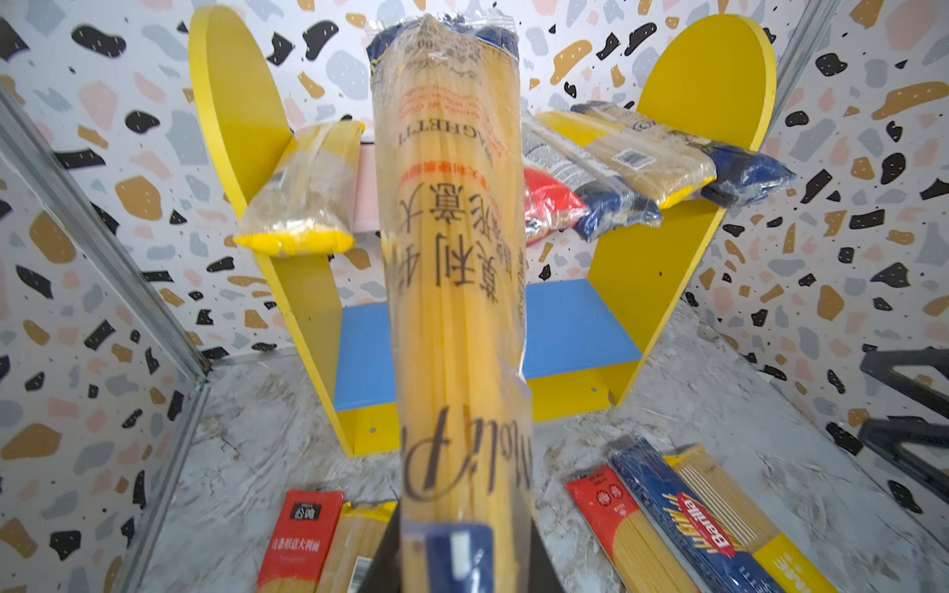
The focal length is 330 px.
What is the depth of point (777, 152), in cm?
67.5
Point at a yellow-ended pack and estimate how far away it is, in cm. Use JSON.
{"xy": [298, 217], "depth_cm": 24.6}
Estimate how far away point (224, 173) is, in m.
0.261
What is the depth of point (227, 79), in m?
0.269
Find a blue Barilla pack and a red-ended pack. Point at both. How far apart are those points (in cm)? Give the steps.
Blue Barilla pack: pixel (733, 573), depth: about 42.6 cm
Red-ended pack: pixel (294, 559), depth: about 43.6 cm
Gap across the image: about 56.9 cm
Depth gap = 43.6 - 42.6 = 1.0 cm
Distance = sqrt(gap across the image^2 + depth gap^2) = sqrt(56.9^2 + 1.0^2) = 56.9 cm
